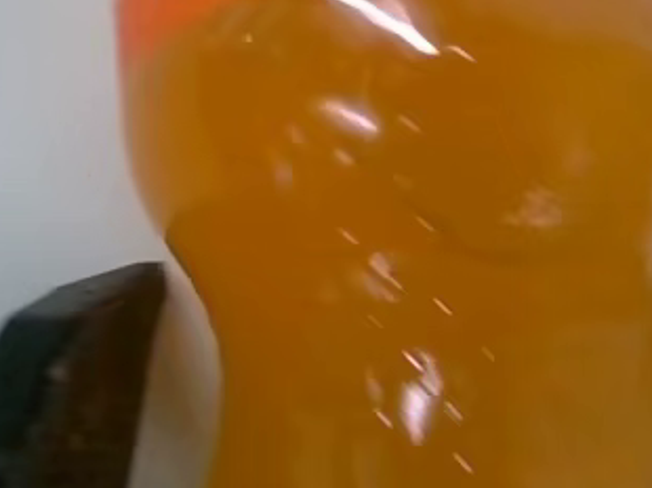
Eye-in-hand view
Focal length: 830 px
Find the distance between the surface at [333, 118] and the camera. 74 mm
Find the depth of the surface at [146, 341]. 91 mm
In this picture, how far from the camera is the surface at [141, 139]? 81 mm
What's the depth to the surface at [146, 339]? 91 mm
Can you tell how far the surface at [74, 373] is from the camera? 74 mm
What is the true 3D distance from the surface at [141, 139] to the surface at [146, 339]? 23 mm
